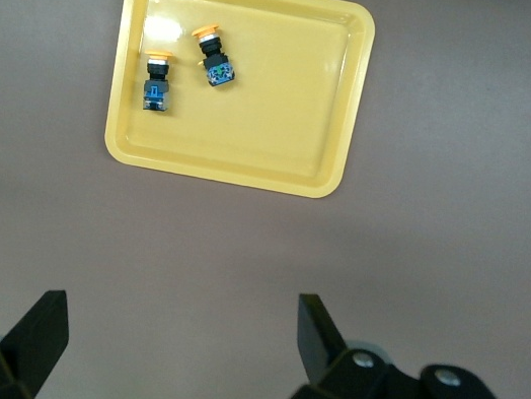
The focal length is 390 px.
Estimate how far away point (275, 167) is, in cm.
57.0
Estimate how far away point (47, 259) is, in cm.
59.9
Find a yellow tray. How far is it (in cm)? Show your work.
Position in the image: (272, 129)
Opposite edges: (116, 60), (358, 104)
Span in the image = √((358 − 116)² + (104 − 60)²) = 246 px
Real span ≈ 33.3 cm
Depth = focal length × real span ÷ span in the image = 390 × 33.3 ÷ 246 = 52.8 cm
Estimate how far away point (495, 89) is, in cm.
54.4
